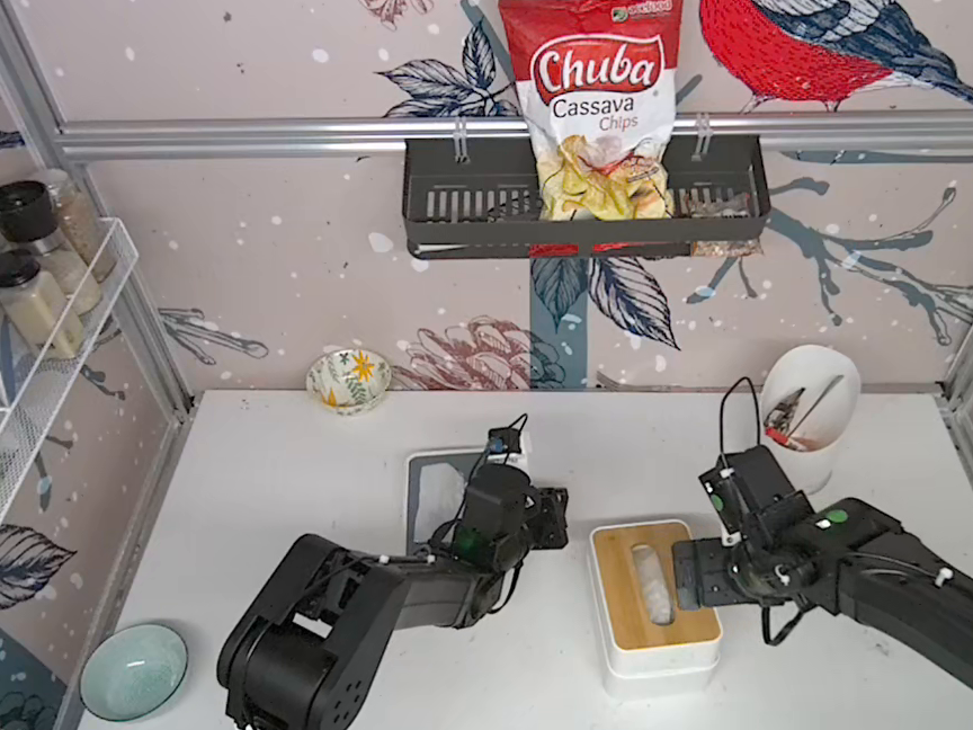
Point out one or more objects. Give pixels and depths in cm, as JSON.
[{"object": "floral ceramic bowl", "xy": [346, 381], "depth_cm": 122.3}, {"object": "aluminium horizontal frame bar", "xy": [890, 133], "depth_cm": 96.1}, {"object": "red Chuba chips bag", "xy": [598, 73], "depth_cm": 81.1}, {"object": "pale green bowl", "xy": [134, 669], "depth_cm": 92.2}]
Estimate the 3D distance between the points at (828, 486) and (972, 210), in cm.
40.6
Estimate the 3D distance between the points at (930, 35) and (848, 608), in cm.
67.8
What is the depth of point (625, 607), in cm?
88.2
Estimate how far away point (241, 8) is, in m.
0.87
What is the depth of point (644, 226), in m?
0.89
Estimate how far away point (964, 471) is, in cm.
114.6
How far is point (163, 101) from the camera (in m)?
0.93
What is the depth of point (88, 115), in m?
0.93
